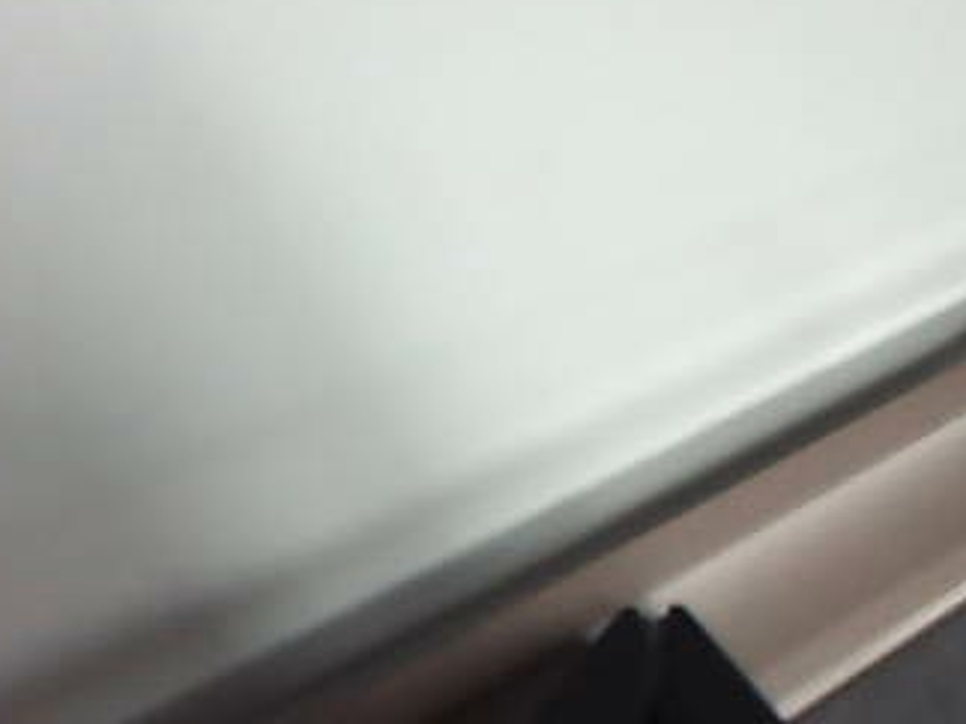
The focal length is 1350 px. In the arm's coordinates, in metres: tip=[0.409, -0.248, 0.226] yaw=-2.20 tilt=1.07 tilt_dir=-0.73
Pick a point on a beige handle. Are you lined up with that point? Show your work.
Beige handle: at (934, 528)
Where the gripper would land if lowered straight down: (667, 645)
Offset right in the picture: about 0.029 m
Offset up in the picture: about 0.018 m
Picture right, in the arm's axes = (cos(yaw), sin(yaw)) = (cos(-2.20), sin(-2.20)) = (-0.589, -0.808)
Picture up, in the arm's axes = (-sin(yaw), cos(yaw)) = (0.808, -0.589)
Move = offset right * picture right + offset up * picture up = 0.029 * (-0.589, -0.808) + 0.018 * (0.808, -0.589) = (-0.003, -0.034) m
Goal = tip + move = (0.409, -0.248) + (-0.003, -0.034) = (0.406, -0.282) m
Length of the move = sqrt((-0.003)^2 + (-0.034)^2) = 0.034 m
Lined up (within 0.02 m)? 0.034 >= 0.02, so no
